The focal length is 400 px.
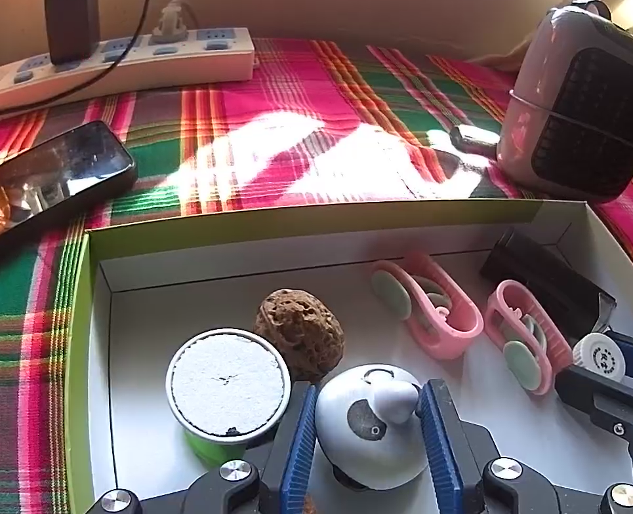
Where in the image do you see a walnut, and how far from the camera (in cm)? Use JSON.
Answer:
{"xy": [299, 326], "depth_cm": 12.2}

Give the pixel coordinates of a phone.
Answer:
(7,205)

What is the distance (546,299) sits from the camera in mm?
157

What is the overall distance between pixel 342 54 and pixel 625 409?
1.264ft

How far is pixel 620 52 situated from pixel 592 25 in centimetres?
2.4

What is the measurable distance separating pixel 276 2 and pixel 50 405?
1.424 feet

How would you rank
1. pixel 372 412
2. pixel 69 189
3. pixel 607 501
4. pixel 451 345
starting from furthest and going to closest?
pixel 69 189, pixel 451 345, pixel 372 412, pixel 607 501

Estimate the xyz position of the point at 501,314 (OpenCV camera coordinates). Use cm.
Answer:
(7.5, 2.3, 15.1)

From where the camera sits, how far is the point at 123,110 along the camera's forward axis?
25.5 centimetres

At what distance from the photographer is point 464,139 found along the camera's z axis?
27.5 cm

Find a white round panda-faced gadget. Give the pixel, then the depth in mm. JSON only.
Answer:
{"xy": [368, 434], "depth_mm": 105}

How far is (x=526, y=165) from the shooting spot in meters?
0.232

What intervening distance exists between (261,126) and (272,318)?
0.541ft

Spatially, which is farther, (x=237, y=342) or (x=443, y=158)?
(x=443, y=158)

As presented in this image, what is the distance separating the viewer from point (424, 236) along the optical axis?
0.573ft

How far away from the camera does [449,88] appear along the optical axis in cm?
36.0

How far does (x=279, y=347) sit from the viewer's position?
4.81 inches

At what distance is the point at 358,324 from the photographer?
157mm

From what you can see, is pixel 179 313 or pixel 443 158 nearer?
pixel 179 313

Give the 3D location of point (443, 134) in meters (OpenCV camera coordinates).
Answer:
(0.093, -0.093, 0.283)
